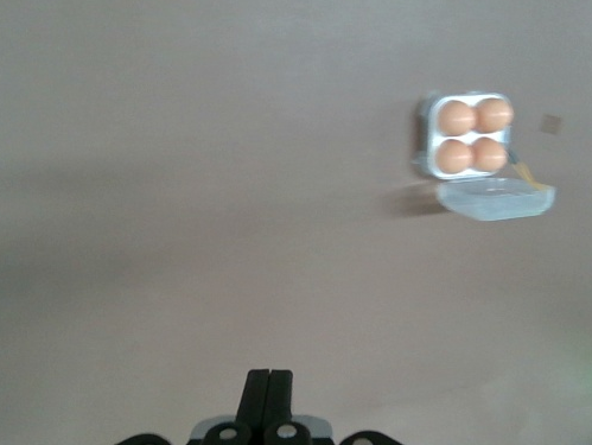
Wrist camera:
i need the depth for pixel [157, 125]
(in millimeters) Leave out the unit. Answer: 494
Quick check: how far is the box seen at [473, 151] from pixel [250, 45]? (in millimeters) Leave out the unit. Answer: 287
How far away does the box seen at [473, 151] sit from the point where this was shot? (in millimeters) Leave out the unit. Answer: 548
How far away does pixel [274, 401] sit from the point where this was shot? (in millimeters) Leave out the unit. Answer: 137
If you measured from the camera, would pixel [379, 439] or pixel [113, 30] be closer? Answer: pixel [379, 439]
